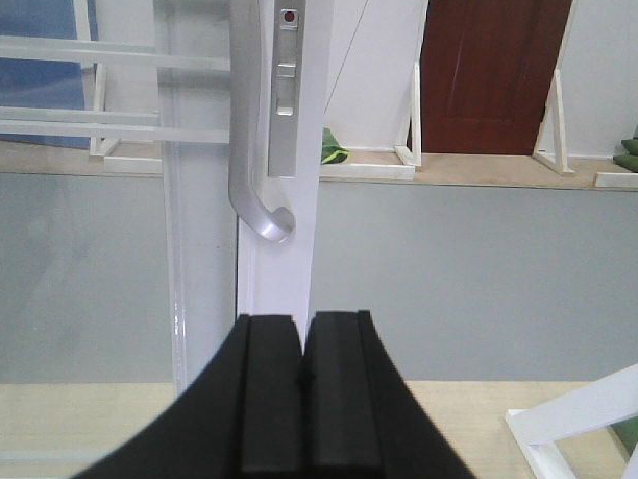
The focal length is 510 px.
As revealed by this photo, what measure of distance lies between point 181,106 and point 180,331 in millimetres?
248

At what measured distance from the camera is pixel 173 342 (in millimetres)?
577

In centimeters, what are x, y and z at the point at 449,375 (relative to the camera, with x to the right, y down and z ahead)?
(36.8, 38.1, 148.5)

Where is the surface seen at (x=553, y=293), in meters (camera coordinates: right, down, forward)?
(0.849, 0.196, 1.919)

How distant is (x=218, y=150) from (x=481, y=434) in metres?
1.053

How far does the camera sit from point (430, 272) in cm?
199.9

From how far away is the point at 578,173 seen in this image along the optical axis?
308.0cm

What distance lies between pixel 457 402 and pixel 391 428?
4.453 feet

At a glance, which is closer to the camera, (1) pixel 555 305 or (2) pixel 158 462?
(2) pixel 158 462

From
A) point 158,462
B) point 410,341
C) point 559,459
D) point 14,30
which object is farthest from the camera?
point 410,341

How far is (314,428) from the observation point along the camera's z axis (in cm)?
7.9

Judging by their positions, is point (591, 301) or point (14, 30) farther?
point (591, 301)

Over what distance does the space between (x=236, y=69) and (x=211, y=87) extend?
0.069 meters

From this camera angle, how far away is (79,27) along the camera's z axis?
1.405 ft

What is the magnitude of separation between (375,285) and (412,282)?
144 millimetres

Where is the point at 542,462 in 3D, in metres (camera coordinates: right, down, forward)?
(0.478, 0.477, 1.148)

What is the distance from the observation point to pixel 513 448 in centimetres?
121.9

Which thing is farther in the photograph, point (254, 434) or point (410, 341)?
point (410, 341)

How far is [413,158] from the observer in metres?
3.077

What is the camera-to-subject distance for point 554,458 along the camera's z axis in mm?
1154

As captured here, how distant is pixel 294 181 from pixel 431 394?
102.9cm

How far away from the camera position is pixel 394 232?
230.1cm

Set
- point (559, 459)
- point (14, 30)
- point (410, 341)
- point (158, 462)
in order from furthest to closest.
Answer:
1. point (410, 341)
2. point (559, 459)
3. point (14, 30)
4. point (158, 462)
